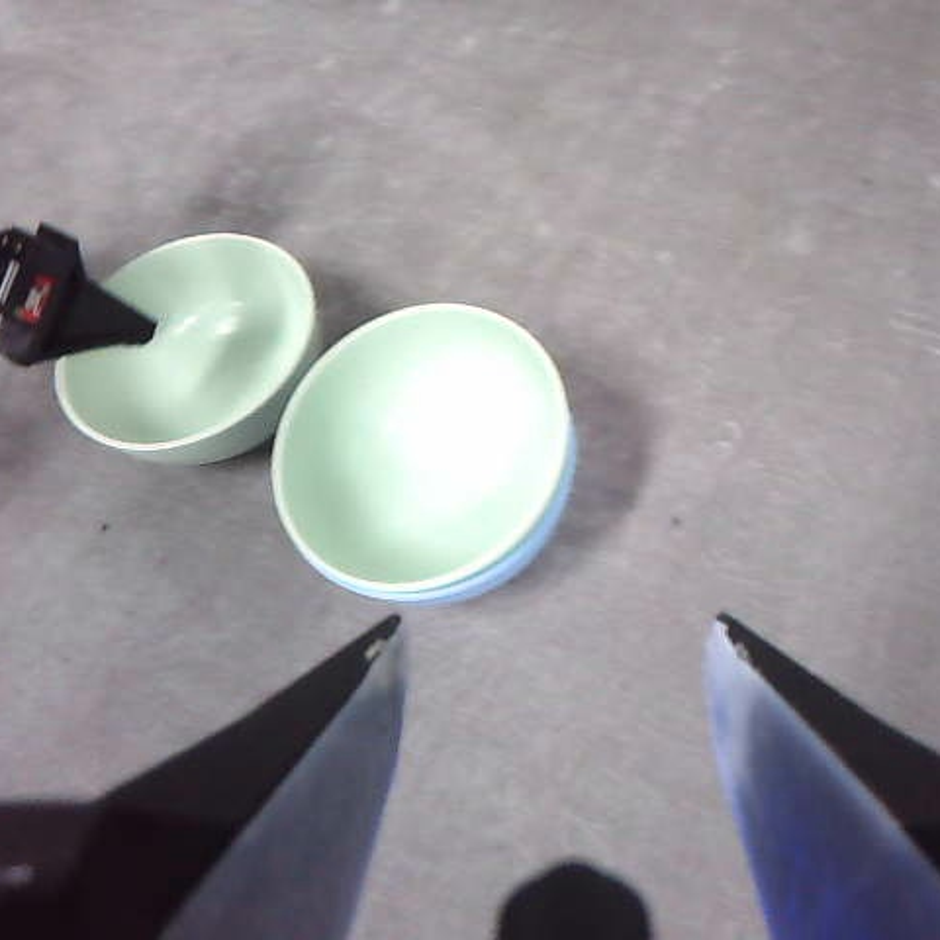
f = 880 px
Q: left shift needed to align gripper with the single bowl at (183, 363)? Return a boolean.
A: True
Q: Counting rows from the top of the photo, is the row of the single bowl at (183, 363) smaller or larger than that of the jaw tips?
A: Smaller
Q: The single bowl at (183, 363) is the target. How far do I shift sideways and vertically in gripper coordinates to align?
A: 21.3 cm to the left and 5.5 cm down
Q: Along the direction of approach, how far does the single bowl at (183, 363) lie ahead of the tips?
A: About 37.6 cm
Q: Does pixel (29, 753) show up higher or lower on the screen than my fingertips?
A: Lower
